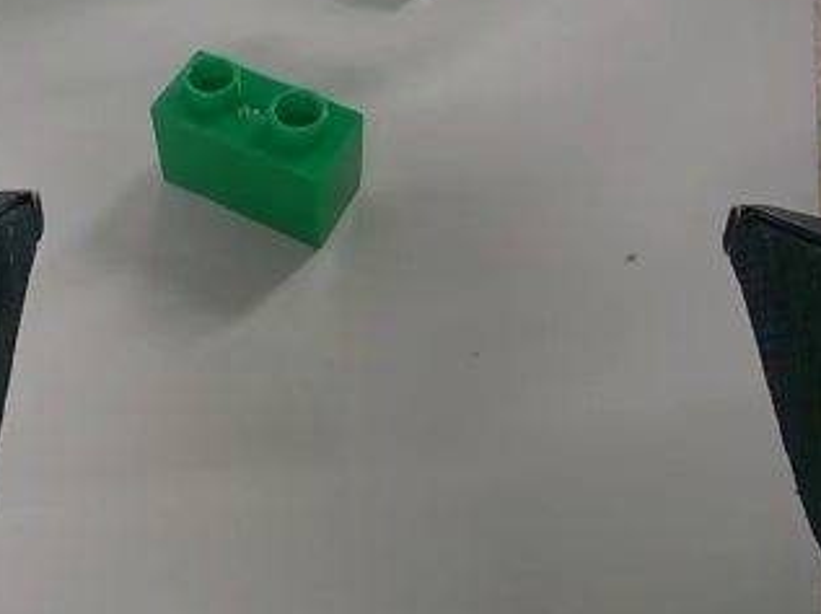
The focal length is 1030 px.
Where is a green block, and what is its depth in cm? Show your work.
Pixel: (270, 151)
Endpoints: (155, 101), (357, 188)
Apparent size = sqrt((357 - 155)^2 + (188 - 101)^2) = 220 px
Physical size ≈ 3.7 cm
Distance from the camera = focal length * physical size / apparent size = 1030 * 3.7 / 220 = 17.3 cm
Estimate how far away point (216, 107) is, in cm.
16.9
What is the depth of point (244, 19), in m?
0.214
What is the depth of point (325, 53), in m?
0.206
